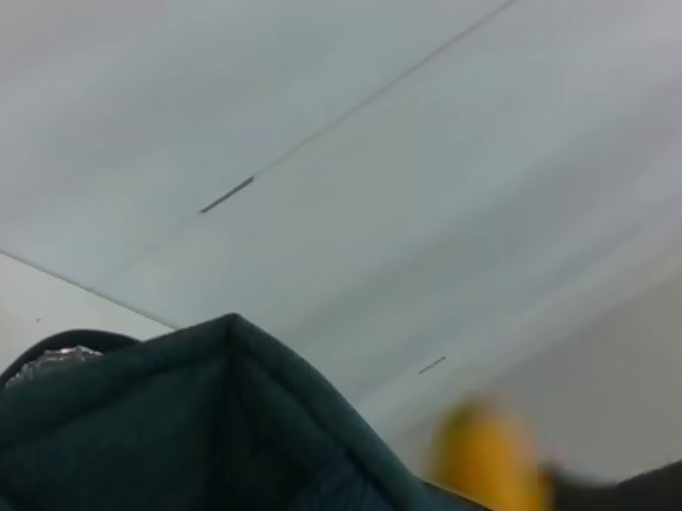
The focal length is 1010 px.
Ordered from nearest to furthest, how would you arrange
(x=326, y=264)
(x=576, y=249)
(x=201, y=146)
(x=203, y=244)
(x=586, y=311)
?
(x=201, y=146), (x=203, y=244), (x=326, y=264), (x=576, y=249), (x=586, y=311)

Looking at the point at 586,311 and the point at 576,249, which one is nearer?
the point at 576,249

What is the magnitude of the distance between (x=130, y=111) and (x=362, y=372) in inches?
28.52

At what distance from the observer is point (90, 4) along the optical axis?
0.478 meters

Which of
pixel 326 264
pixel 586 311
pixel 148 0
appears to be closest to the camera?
pixel 148 0

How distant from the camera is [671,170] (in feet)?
3.659

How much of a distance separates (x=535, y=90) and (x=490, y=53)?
0.308ft

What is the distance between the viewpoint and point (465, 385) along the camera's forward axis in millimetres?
1579

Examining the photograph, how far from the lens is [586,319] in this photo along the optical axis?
1.594 meters

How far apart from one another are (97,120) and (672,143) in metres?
0.674

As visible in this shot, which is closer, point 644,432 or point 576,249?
point 576,249

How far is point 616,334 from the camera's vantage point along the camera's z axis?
5.442 ft

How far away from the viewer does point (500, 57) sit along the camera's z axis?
0.712m

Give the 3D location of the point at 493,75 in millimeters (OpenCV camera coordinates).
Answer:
(106, -126, 731)

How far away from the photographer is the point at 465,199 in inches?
35.79

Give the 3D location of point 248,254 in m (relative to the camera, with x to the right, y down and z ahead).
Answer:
(-0.073, -0.001, 0.791)

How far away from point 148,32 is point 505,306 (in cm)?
84.5

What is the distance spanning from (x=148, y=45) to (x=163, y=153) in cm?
10.1

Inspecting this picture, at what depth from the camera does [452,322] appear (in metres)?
1.233

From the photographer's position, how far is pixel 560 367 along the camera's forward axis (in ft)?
5.464

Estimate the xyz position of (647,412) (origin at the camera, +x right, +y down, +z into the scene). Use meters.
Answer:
(0.481, 0.249, 1.635)

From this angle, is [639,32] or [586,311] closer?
[639,32]
